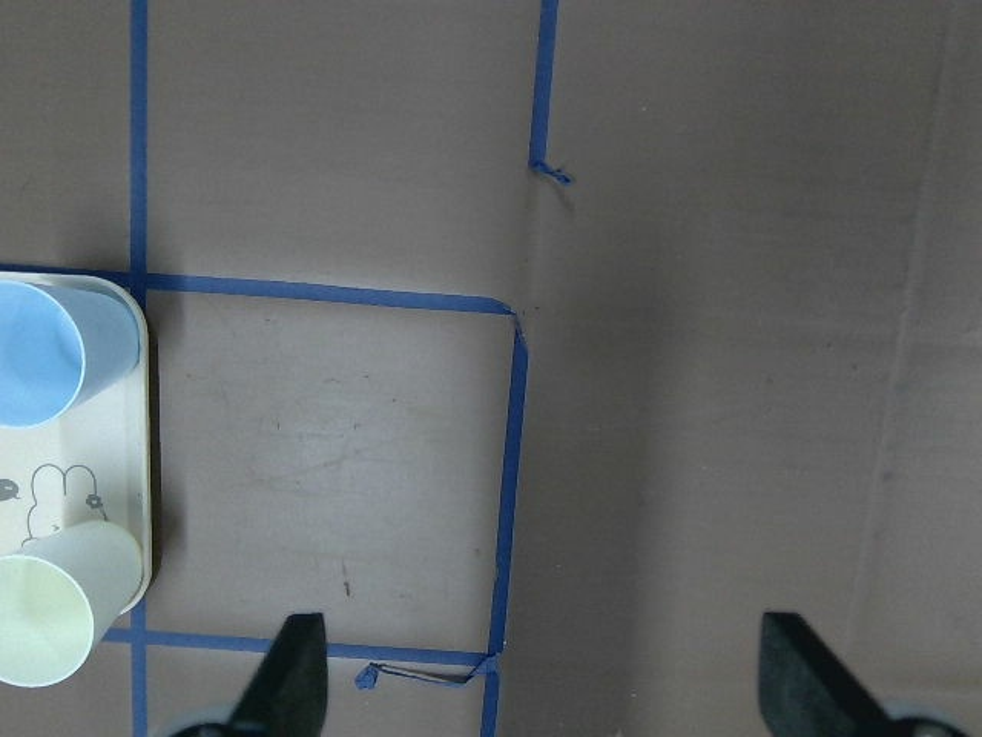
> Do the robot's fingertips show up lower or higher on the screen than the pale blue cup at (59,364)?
lower
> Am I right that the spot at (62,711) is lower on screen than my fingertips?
yes
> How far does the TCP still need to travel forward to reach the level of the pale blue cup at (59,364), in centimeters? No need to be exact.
approximately 28 centimeters
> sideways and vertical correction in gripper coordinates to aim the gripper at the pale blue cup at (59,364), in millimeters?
285 millimeters left, 30 millimeters up
